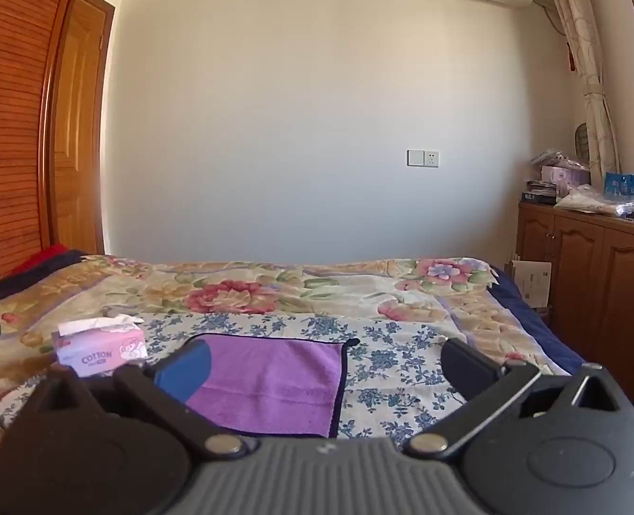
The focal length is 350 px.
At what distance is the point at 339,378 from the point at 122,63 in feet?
7.393

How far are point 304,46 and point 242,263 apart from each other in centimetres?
126.4

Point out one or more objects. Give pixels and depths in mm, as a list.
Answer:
- wooden cabinet (617, 280): 873 mm

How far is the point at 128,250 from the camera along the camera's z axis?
1.966 metres

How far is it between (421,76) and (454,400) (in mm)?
1700

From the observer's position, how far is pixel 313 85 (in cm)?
167.3

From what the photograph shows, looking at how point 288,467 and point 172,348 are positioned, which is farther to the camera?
point 172,348

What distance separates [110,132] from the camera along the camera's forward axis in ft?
5.923

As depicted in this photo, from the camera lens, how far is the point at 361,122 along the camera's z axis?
1696 millimetres

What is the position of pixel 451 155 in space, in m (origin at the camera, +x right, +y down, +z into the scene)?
(0.705, -0.538, 1.684)

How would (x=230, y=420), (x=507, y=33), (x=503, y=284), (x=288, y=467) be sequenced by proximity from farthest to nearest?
(x=507, y=33)
(x=503, y=284)
(x=230, y=420)
(x=288, y=467)

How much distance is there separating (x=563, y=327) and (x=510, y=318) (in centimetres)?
84.2

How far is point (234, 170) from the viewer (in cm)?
180.7

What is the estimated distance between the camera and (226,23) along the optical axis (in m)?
1.616

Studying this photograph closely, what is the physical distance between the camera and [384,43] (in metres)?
1.584

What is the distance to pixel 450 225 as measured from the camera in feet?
5.779

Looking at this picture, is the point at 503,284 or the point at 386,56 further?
the point at 386,56

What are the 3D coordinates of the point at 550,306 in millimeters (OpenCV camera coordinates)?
(1077, 224, 1338)
